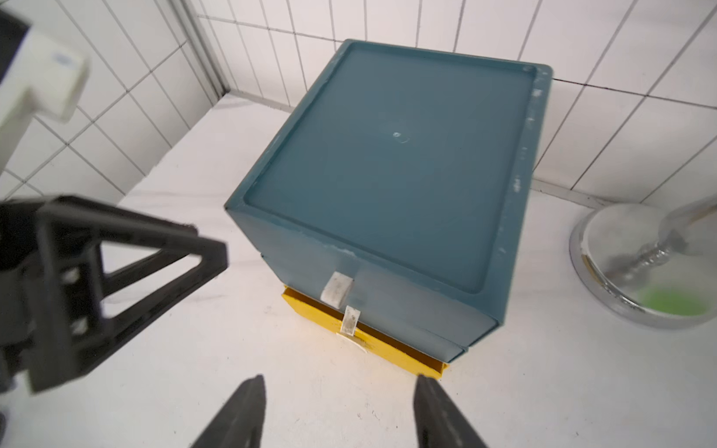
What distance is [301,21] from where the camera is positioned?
0.478 metres

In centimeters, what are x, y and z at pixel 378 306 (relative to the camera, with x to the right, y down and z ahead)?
(1.5, 6.1, 23.3)

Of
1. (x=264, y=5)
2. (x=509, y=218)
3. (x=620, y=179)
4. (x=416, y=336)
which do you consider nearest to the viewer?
(x=509, y=218)

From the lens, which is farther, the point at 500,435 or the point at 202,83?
the point at 202,83

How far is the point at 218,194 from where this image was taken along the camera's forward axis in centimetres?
50.8

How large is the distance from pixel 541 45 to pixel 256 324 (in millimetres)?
477

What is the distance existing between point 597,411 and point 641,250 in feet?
0.611

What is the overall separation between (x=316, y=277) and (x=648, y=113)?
1.361 ft

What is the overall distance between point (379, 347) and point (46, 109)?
0.308 meters

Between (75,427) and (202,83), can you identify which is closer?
(75,427)

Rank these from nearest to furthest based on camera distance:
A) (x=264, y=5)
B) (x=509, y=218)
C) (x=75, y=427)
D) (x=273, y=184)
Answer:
(x=509, y=218), (x=273, y=184), (x=75, y=427), (x=264, y=5)

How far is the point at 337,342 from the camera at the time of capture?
1.209ft

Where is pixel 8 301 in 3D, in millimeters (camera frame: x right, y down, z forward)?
(-129, 27, 99)

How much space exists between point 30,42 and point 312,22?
1.432ft

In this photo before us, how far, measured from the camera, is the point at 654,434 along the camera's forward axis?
1.005 feet

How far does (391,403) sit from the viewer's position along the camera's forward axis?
0.331 m

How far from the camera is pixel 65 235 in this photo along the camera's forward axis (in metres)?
0.108

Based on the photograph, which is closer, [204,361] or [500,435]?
[500,435]

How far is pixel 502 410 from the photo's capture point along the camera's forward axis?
32.2cm

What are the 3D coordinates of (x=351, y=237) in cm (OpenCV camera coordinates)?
(-0.5, 0.8, 18.5)

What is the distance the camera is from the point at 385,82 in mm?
261

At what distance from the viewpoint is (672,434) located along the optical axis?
1.003 feet

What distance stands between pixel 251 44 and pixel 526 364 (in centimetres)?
65.8
